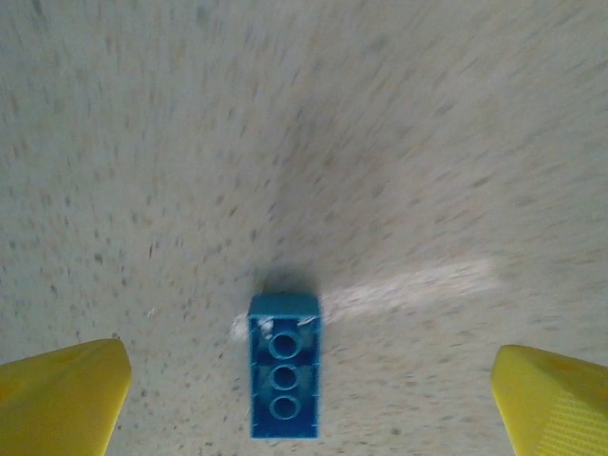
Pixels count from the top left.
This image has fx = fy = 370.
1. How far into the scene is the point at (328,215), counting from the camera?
Around 16.7 cm.
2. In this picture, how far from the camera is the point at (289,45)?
Around 14.9 cm.
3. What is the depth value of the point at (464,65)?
Around 15.2 cm.
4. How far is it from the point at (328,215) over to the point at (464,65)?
Around 8.4 cm.
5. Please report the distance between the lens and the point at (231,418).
Around 19.4 cm.
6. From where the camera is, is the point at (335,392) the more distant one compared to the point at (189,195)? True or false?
True.
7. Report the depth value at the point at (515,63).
Around 15.2 cm.
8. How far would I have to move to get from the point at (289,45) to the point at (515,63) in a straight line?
Around 9.4 cm.
